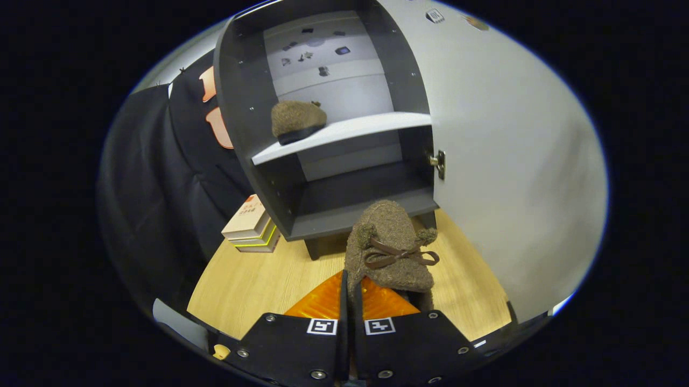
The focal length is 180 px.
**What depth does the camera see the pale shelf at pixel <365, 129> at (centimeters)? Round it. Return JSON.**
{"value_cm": 27}

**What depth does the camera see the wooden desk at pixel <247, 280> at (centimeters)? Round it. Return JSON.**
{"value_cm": 41}

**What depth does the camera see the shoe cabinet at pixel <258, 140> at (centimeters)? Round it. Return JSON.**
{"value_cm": 31}

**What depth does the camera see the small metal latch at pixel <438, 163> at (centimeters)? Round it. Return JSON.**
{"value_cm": 28}

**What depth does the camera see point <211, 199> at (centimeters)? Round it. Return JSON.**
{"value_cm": 94}

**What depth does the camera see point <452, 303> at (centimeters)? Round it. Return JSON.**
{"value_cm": 24}

